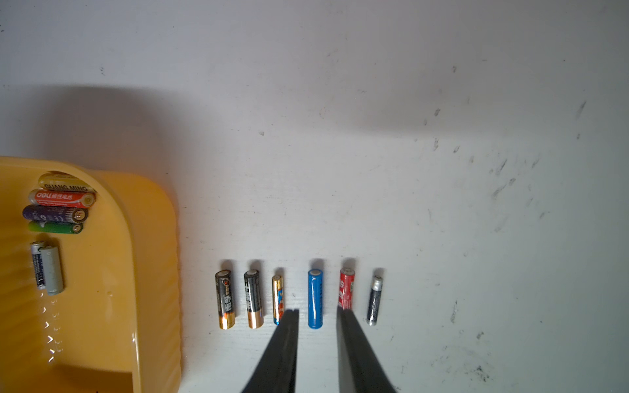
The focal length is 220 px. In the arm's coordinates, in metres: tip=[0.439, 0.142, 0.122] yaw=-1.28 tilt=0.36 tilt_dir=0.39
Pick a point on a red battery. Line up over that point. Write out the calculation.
Red battery: at (346, 287)
Going straight down, the gripper lands at: (318, 241)
Gap right in the image ≈ 0.024 m
Gap up in the image ≈ -0.034 m
Image right, in the arm's axes = (cos(yaw), sin(yaw)) = (cos(-1.28), sin(-1.28)) = (0.287, -0.958)
Image up, in the arm's axes = (-sin(yaw), cos(yaw)) = (0.958, 0.287)
Move = gap right * image right + gap up * image up = 0.024 * (0.287, -0.958) + (-0.034) * (0.958, 0.287) = (-0.026, -0.033) m
Goal = tip + move = (0.439, 0.142) + (-0.026, -0.033) = (0.413, 0.109) m
Distance to move = sqrt((-0.026)^2 + (-0.033)^2) = 0.042 m
Lined up already (within 0.02 m)? 0.042 >= 0.02, so no
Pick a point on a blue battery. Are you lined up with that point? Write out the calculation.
Blue battery: at (315, 274)
Going straight down, the gripper lands at: (318, 241)
Gap right in the image ≈ -0.002 m
Gap up in the image ≈ -0.025 m
Image right, in the arm's axes = (cos(yaw), sin(yaw)) = (cos(-1.28), sin(-1.28)) = (0.287, -0.958)
Image up, in the arm's axes = (-sin(yaw), cos(yaw)) = (0.958, 0.287)
Move = gap right * image right + gap up * image up = -0.002 * (0.287, -0.958) + (-0.025) * (0.958, 0.287) = (-0.025, -0.005) m
Goal = tip + move = (0.439, 0.142) + (-0.025, -0.005) = (0.414, 0.137) m
Distance to move = sqrt((-0.025)^2 + (-0.005)^2) = 0.025 m
Lined up (within 0.02 m)? 0.025 >= 0.02, so no
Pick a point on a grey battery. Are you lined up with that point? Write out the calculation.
Grey battery: at (51, 262)
Going straight down, the gripper lands at: (318, 241)
Gap right in the image ≈ -0.247 m
Gap up in the image ≈ -0.021 m
Image right, in the arm's axes = (cos(yaw), sin(yaw)) = (cos(-1.28), sin(-1.28)) = (0.287, -0.958)
Image up, in the arm's axes = (-sin(yaw), cos(yaw)) = (0.958, 0.287)
Move = gap right * image right + gap up * image up = -0.247 * (0.287, -0.958) + (-0.021) * (0.958, 0.287) = (-0.091, 0.231) m
Goal = tip + move = (0.439, 0.142) + (-0.091, 0.231) = (0.348, 0.373) m
Distance to move = sqrt((-0.091)^2 + 0.231^2) = 0.248 m
Lined up (within 0.02 m)? 0.248 >= 0.02, so no
